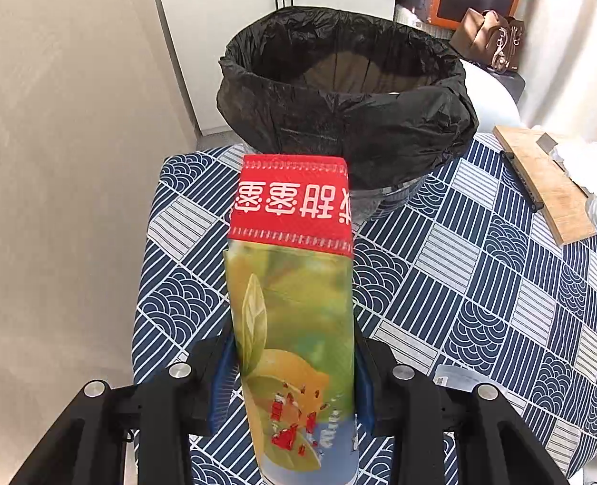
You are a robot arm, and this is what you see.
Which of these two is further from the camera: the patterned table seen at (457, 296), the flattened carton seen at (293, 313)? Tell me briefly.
The patterned table.
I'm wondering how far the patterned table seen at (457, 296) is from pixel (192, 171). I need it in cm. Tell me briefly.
The distance is about 38.8 centimeters.
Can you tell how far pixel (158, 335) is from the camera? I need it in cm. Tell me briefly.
It's roughly 28.6 centimeters from the lens.
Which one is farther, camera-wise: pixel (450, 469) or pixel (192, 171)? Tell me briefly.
The more distant is pixel (192, 171).
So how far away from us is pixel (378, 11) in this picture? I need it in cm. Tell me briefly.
Pixel (378, 11) sits about 97.0 centimeters away.
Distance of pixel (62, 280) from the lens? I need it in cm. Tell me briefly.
It's about 36.9 centimeters away.
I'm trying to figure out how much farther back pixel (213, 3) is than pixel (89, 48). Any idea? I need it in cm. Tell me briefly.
Pixel (213, 3) sits 44.6 centimeters further back.
